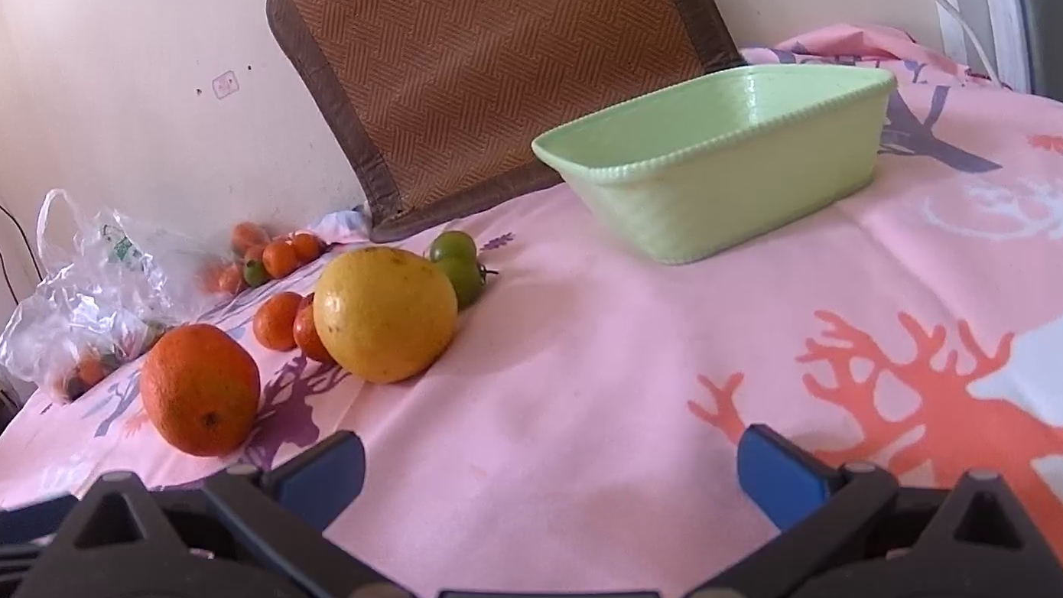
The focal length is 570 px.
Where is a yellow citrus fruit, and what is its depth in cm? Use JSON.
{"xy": [385, 314], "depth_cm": 22.6}
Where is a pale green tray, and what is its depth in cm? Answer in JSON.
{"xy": [714, 168], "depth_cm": 21.7}
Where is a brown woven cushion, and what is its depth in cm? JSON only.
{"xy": [483, 17], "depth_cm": 47.8}
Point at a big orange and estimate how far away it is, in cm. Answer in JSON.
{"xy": [199, 389], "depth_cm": 22.6}
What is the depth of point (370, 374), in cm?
23.6
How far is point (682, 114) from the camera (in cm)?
37.1
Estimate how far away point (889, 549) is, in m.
0.07
